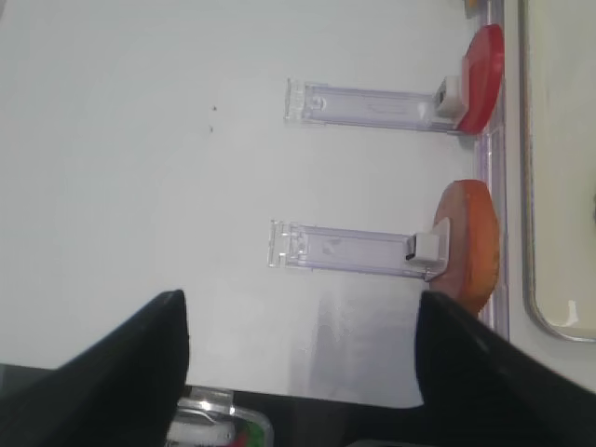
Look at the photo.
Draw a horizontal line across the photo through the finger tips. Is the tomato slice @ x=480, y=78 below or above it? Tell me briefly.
In the photo, the tomato slice @ x=480, y=78 is above the finger tips.

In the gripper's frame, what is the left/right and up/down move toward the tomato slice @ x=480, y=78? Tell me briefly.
It needs 5.3 inches to the right and 1.3 inches up.

